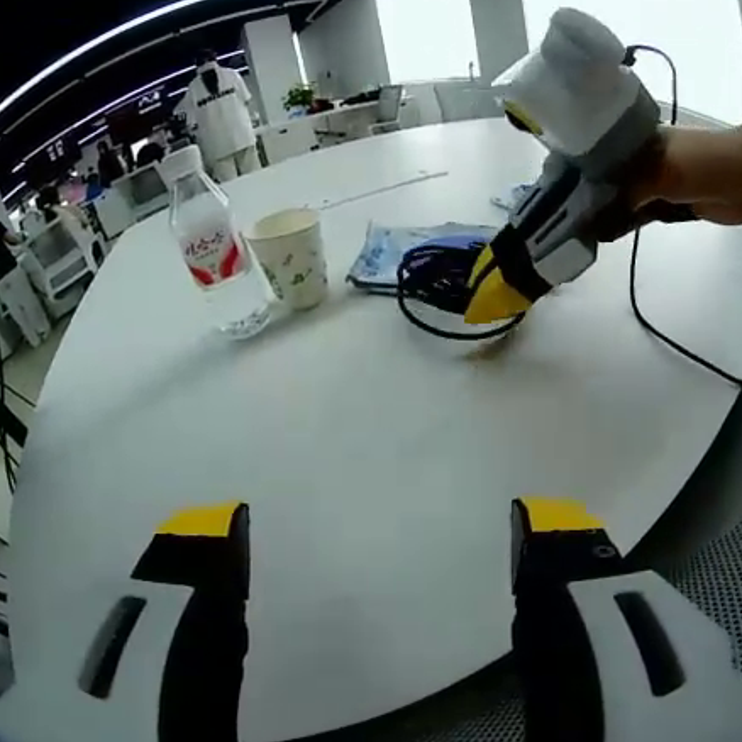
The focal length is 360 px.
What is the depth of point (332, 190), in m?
0.606
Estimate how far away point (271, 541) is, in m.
0.173
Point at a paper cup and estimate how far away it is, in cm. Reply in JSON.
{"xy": [285, 239], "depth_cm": 27.4}
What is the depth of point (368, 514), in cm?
17.9
